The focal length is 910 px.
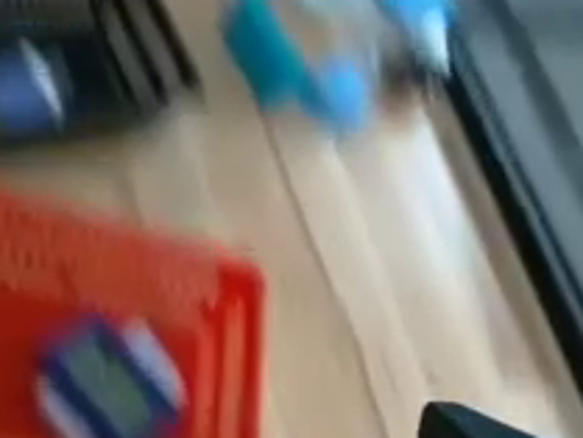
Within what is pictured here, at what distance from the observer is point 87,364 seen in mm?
380

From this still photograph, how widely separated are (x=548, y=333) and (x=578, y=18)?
1844 mm

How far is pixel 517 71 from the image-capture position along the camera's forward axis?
80.86 inches

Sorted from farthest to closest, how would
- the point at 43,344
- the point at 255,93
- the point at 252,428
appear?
the point at 255,93
the point at 43,344
the point at 252,428

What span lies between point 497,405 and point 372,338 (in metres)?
0.077

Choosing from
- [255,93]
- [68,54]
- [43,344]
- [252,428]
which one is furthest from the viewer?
[255,93]

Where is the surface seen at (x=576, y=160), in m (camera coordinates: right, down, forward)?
(0.556, -0.111, 1.971)

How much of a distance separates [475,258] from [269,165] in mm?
133

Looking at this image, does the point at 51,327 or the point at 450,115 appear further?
the point at 450,115

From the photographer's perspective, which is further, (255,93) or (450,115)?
(450,115)

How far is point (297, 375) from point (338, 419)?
3.0 centimetres

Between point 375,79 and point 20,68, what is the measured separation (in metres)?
0.240

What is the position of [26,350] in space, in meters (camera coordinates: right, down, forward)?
(-0.121, 0.060, 0.403)

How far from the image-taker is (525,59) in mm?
2087

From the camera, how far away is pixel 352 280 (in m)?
0.511

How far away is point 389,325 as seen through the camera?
505 mm

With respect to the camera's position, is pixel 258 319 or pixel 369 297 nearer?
pixel 258 319

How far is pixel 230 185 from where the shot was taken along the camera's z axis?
511mm

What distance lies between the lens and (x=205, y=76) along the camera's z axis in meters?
0.549

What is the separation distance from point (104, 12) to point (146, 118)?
8.4cm

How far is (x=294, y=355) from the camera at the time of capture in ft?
1.539

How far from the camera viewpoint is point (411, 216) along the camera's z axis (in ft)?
1.822

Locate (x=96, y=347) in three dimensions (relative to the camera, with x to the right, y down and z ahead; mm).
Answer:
(-85, 55, 386)
